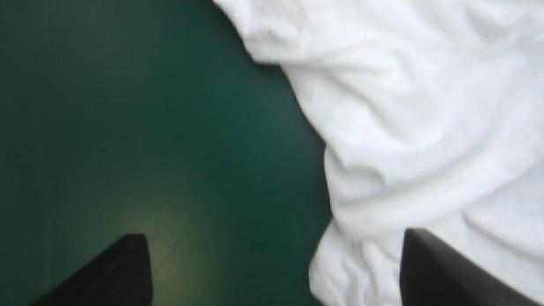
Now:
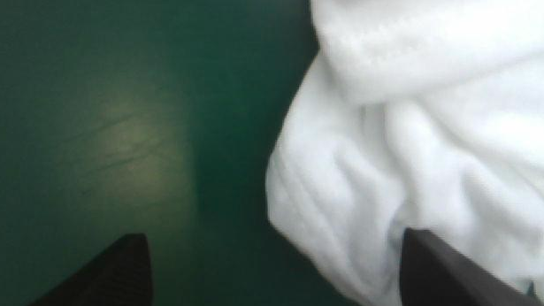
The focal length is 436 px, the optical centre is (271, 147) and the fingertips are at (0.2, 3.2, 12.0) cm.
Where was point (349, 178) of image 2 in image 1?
[347, 271]
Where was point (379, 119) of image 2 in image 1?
[359, 247]
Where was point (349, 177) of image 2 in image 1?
[347, 271]
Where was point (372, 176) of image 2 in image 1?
[356, 270]
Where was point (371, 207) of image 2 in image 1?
[356, 284]
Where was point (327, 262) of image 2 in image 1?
out of view
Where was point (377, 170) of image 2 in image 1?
[358, 268]
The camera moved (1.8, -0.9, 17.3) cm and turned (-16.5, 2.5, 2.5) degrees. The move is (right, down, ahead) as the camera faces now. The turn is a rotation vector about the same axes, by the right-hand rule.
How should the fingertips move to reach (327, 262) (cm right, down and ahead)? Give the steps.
In image 1: out of view, so can't triangulate
Estimated depth: about 12.4 cm
Right of the camera = (x - centre x) * depth / focal length = (327 - 271) * 12.4 / 436 = 1.6 cm
Down from the camera = (y - centre y) * depth / focal length = (262 - 147) * 12.4 / 436 = 3.3 cm
Offset = (right, down, depth) - fingertips = (1.6, 3.3, 12.4) - (0.2, 3.2, 12.0) = (1.4, 0.1, 0.4) cm
Between the fingers? yes
